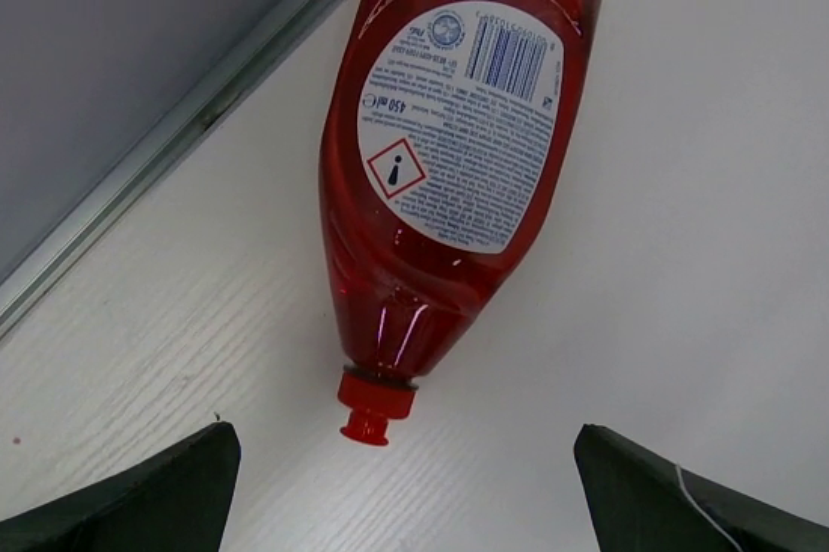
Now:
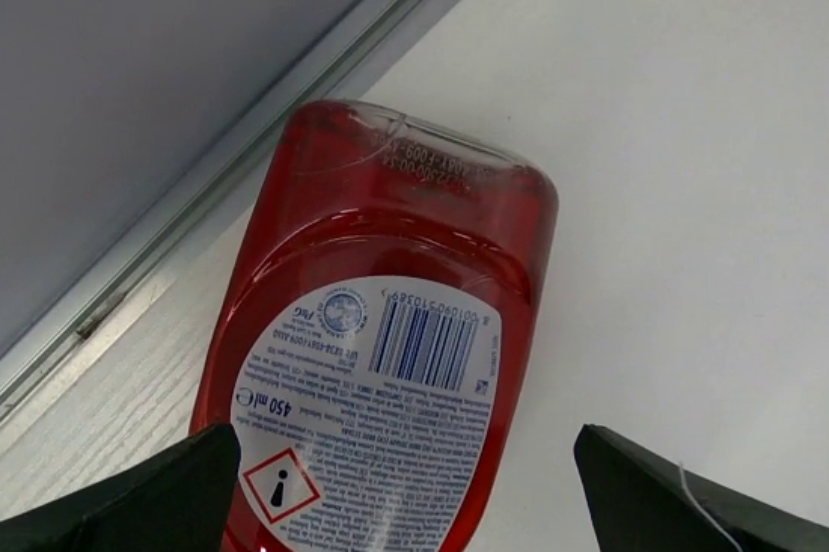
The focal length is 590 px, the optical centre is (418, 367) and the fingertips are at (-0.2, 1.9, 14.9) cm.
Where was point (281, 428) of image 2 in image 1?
[397, 122]
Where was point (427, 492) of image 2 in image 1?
[505, 183]
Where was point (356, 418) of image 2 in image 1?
[454, 114]
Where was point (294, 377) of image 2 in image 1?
[408, 82]
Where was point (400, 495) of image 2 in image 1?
[485, 182]
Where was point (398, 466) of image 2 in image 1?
[484, 157]
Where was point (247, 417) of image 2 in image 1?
[371, 115]
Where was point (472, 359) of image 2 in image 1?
[541, 78]
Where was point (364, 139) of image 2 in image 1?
out of view
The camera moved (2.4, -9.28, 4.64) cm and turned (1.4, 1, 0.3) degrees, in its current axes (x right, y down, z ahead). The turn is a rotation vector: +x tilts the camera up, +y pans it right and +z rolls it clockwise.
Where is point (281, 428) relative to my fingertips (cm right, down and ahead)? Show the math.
Same point in image 1: (397, 122)
Lens distortion: small
Corrected for the turn = (397, 122) rotated by (-1.4, -1, -0.3) degrees = (386, 139)
Parallax in y = 139 − 428 = -289 px
Pixels from centre = 139 − 367 = -228 px
Depth = (focal length × move down − pixels from centre × move ahead) / parallax = (590 × (-9.28) − (-228) × 4.64) / (-289) = (-5475.2 − (-1057.92)) / (-289) = -4417.28 / (-289) = 15.3 cm
Right of the camera = (x − centre x) × depth / focal length = (281 − 418) × 15.3 / 590 = -3.6 cm
Down from the camera = (y − centre y) × depth / focal length = (428 − 367) × 15.3 / 590 = 1.6 cm
Offset = (right, down, depth) − fingertips = (-3.6, 1.6, 15.3) − (-0.2, 1.9, 14.9) = (-3.4, -0.3, 0.4) cm
Would the fingertips close on that exact spot? maybe
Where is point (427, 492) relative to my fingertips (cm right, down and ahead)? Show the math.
Same point in image 1: (505, 183)
Lens distortion: small
Corrected for the turn = (505, 183) rotated by (-1.4, -1, -0.3) degrees = (493, 199)
Parallax in y = 199 − 492 = -293 px
Pixels from centre = 199 − 367 = -168 px
Depth = (focal length × move down − pixels from centre × move ahead) / parallax = (590 × (-9.28) − (-168) × 4.64) / (-293) = (-5475.2 − (-779.52)) / (-293) = -4695.68 / (-293) = 16.0 cm
Right of the camera = (x − centre x) × depth / focal length = (427 − 418) × 16.0 / 590 = 0.2 cm
Down from the camera = (y − centre y) × depth / focal length = (492 − 367) × 16.0 / 590 = 3.4 cm
Offset = (right, down, depth) − fingertips = (0.2, 3.4, 16.0) − (-0.2, 1.9, 14.9) = (0.4, 1.5, 1.1) cm
Would the fingertips close on that exact spot? maybe
